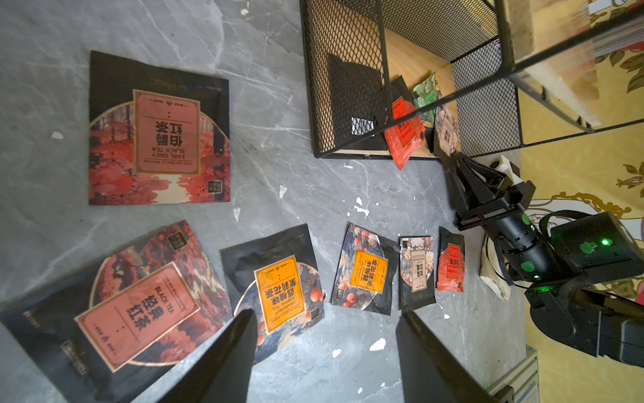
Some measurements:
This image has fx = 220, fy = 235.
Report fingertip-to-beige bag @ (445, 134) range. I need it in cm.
34.6 centimetres.

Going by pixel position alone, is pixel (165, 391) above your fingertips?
No.

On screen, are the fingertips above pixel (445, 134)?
No.

